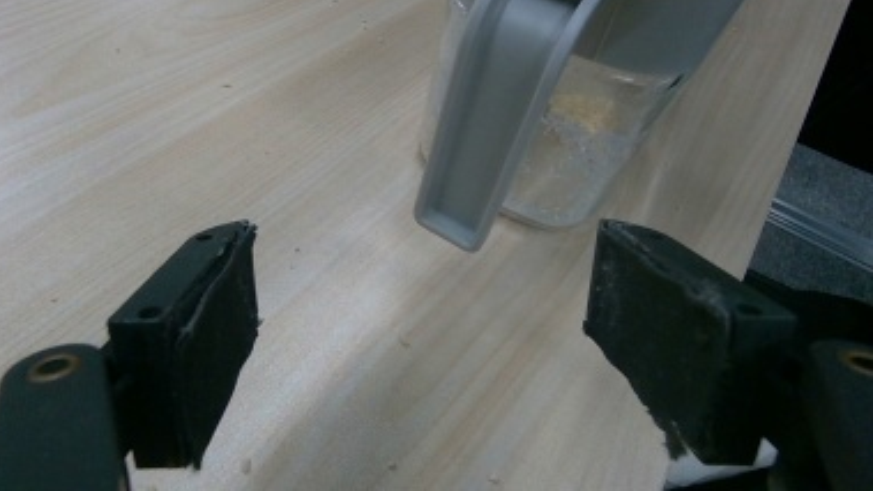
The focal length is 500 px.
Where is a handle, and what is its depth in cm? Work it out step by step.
Location: (533, 12)
Endpoints: (449, 81), (536, 123)
Apparent size = √((536 - 449)² + (123 - 81)²) = 97 px
True size ≈ 2.2 cm
Depth = focal length × true size / apparent size = 500 × 2.2 / 97 = 11.3 cm
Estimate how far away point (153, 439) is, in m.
0.07
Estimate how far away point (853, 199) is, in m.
1.21
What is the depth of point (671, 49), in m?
0.12
